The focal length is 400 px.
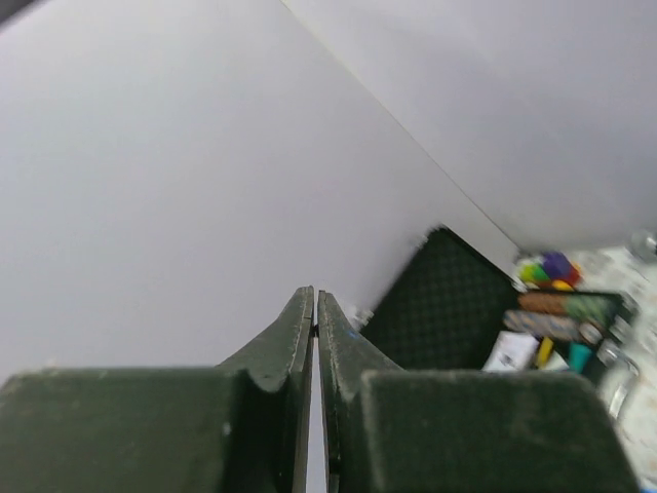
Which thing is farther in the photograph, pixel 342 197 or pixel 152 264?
pixel 342 197

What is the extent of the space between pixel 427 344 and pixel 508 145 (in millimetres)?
399

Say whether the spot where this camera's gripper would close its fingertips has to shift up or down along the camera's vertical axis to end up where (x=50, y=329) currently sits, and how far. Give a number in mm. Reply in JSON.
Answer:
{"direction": "down", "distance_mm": 92}

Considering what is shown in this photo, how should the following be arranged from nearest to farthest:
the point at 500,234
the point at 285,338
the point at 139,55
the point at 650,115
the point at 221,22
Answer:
the point at 285,338, the point at 650,115, the point at 139,55, the point at 221,22, the point at 500,234

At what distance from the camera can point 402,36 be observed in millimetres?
689

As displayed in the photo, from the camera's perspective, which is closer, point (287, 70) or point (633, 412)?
point (633, 412)

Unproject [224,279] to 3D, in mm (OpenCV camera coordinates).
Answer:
(-159, 49, 665)

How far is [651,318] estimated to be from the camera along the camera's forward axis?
0.58 meters

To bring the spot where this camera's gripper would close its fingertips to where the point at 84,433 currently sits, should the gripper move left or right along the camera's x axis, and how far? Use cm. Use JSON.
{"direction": "left", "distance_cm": 1.7}

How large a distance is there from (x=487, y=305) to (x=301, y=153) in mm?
466

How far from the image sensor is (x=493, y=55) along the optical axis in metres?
0.63

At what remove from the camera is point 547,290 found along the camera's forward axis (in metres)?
0.72

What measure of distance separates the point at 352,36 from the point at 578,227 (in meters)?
0.57

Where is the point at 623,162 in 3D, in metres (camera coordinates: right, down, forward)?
(0.487, -0.140, 0.638)

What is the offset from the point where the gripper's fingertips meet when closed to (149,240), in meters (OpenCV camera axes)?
(-0.264, -0.033, 0.474)

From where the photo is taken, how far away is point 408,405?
1.26 inches

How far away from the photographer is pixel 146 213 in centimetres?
62.7

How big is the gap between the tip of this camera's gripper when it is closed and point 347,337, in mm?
53

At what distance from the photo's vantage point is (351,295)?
75.8 cm

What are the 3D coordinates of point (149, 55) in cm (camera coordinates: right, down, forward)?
(-28.2, -32.0, 65.7)

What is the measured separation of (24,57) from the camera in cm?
58.6

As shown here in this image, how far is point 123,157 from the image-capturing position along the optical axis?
0.62 metres

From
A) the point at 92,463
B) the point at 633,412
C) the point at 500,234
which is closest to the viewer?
the point at 92,463

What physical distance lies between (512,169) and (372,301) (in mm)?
373

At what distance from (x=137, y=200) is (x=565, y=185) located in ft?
2.44

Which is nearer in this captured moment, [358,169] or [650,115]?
[650,115]

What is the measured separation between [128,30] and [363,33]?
0.40 meters
